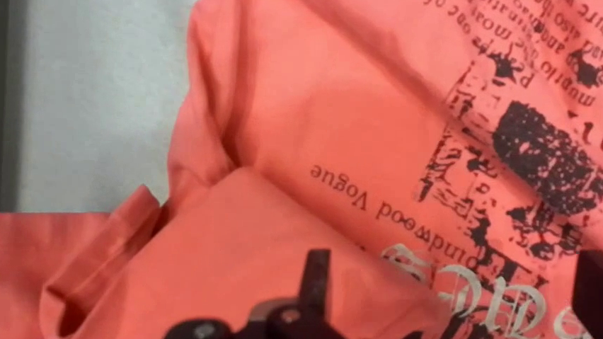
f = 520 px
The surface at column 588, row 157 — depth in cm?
18.8
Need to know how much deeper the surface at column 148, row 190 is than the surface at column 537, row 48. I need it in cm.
6.6
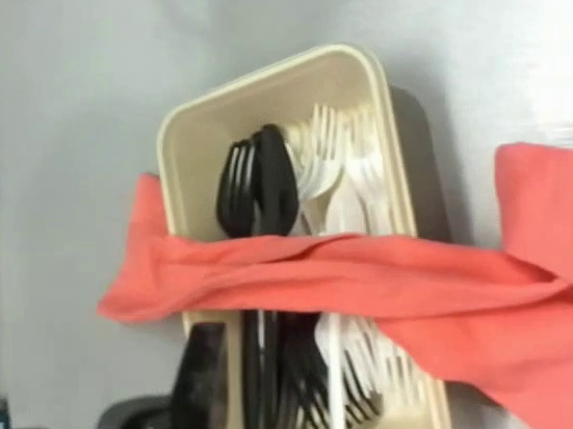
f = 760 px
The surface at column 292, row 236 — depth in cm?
43.0
